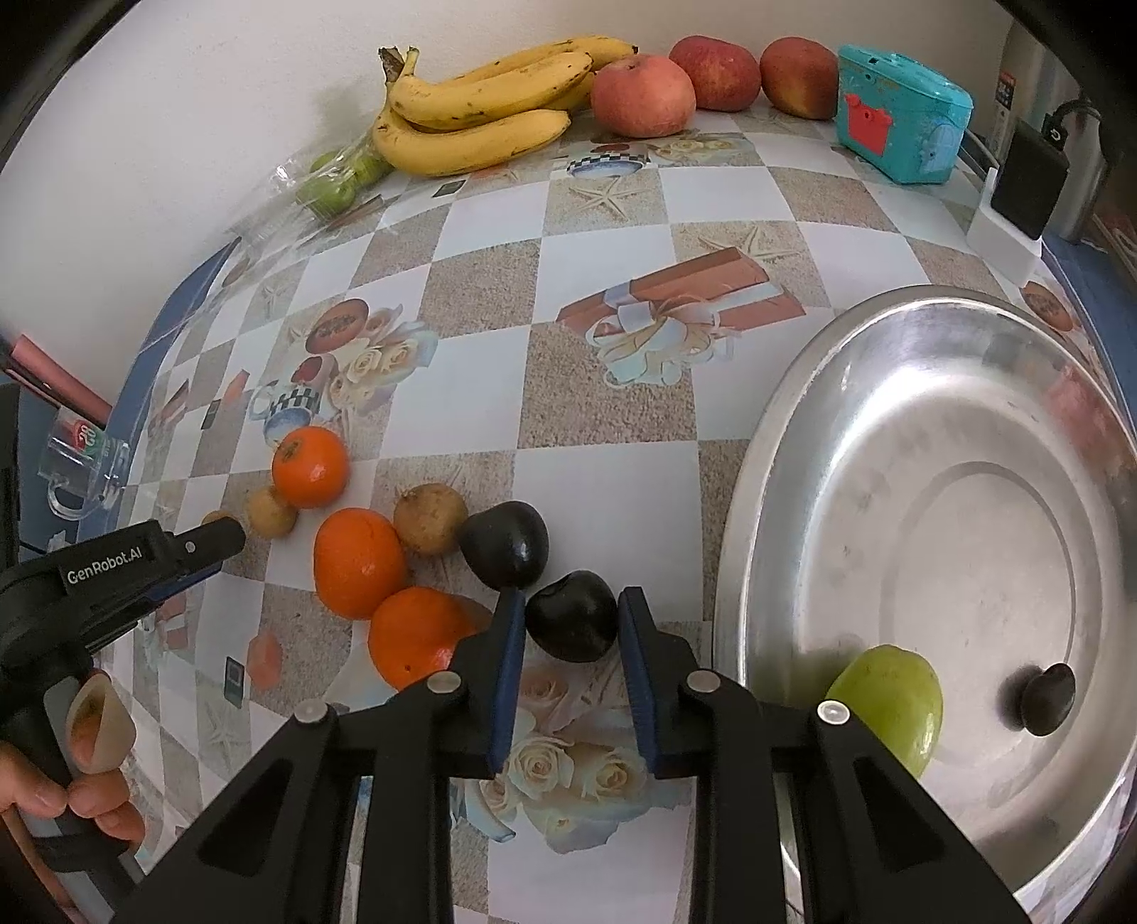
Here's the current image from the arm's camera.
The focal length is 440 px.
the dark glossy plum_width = 2.7 centimetres
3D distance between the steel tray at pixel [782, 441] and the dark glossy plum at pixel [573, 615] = 7.5 centimetres
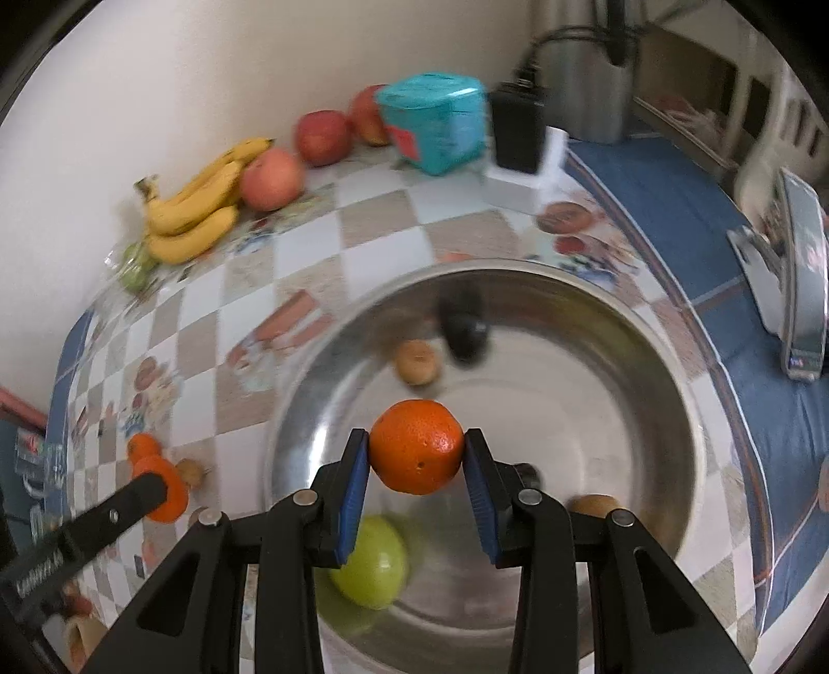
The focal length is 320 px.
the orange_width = 3.4 centimetres
